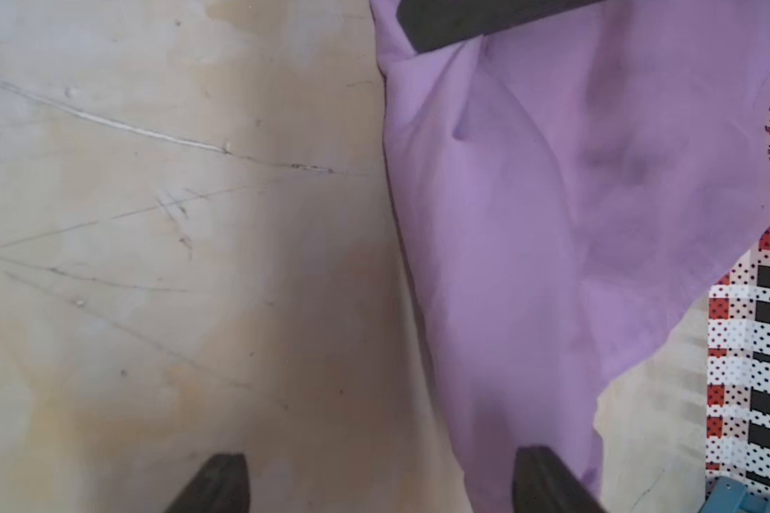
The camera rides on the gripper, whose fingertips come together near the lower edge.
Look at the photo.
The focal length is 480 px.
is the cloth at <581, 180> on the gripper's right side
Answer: yes
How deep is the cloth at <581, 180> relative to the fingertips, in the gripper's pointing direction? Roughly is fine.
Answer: The cloth at <581, 180> is 15 centimetres ahead.
